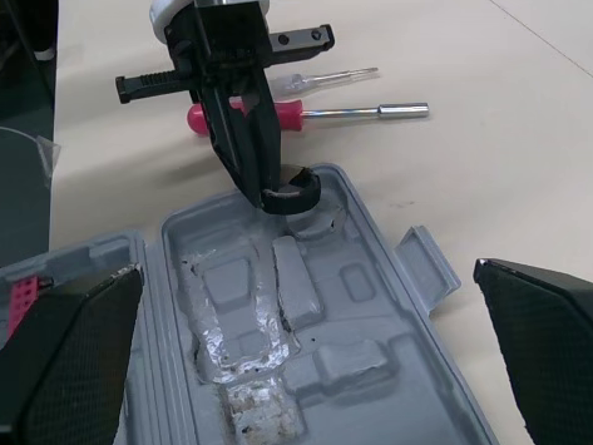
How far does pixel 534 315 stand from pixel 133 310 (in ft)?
0.24

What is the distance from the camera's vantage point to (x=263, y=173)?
265 millimetres

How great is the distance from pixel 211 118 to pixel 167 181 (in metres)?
0.11

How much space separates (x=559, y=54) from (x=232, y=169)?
280 mm

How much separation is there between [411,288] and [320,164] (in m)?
0.10

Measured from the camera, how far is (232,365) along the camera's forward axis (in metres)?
0.25

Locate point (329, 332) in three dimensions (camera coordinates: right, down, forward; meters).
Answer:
(0.016, 0.055, 0.248)

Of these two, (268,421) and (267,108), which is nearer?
(268,421)

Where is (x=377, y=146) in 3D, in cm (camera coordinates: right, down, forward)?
(5.6, -5.3, 34.8)

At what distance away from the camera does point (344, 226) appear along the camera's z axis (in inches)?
11.44

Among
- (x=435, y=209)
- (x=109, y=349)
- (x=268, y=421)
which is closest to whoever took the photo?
(x=109, y=349)

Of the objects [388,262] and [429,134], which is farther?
[429,134]

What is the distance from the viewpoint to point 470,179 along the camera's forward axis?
12.42 inches

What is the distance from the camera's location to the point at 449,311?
0.25 m

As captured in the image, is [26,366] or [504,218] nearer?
[26,366]

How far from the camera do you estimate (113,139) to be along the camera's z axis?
0.40 metres

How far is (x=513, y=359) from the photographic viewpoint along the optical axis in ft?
0.30

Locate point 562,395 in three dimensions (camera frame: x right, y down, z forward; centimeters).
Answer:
(4.0, 2.6, 7.6)

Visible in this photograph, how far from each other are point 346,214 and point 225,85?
0.333 ft

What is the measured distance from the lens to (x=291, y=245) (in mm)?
283

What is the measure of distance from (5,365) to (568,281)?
84 mm

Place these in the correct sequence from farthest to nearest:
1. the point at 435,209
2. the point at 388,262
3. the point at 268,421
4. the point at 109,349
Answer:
the point at 435,209
the point at 388,262
the point at 268,421
the point at 109,349

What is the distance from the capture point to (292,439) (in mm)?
219
